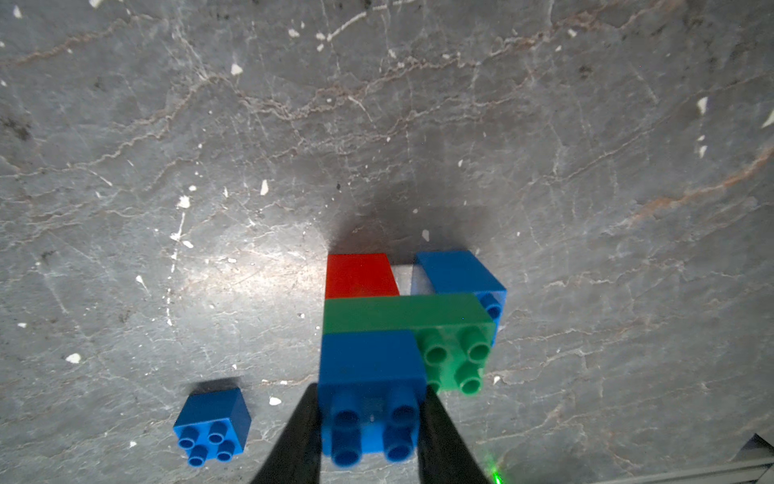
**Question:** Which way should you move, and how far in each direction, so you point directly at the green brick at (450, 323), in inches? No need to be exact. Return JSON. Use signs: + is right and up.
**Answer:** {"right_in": 1, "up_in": 1}

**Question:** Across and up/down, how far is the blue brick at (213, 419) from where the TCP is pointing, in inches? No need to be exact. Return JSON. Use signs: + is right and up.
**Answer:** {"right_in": -4, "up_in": -3}

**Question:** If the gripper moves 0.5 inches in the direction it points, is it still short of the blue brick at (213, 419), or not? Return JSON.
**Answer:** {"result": true}

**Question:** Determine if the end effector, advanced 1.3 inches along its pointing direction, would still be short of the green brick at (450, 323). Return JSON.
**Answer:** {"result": false}

